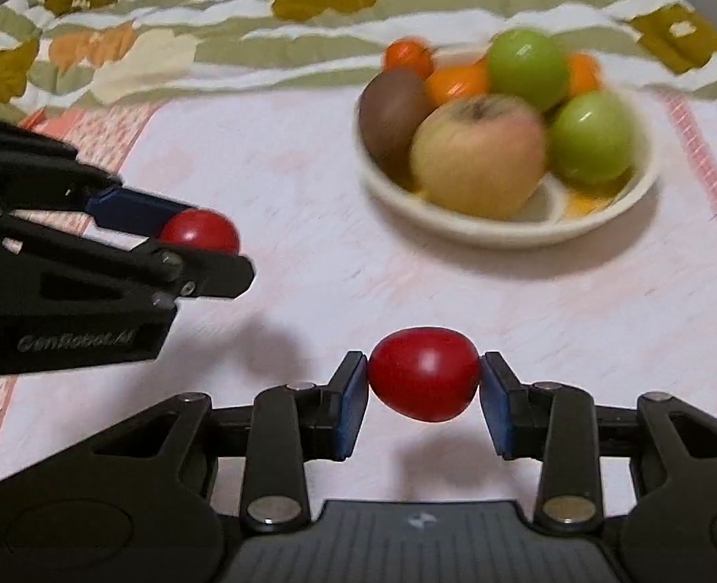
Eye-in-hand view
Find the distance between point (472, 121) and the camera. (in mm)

239 millimeters.

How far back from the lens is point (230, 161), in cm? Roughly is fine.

36 centimeters.

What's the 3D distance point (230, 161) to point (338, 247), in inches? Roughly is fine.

5 inches.

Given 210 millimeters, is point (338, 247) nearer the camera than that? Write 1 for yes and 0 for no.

0

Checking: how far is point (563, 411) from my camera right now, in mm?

86 millimeters.

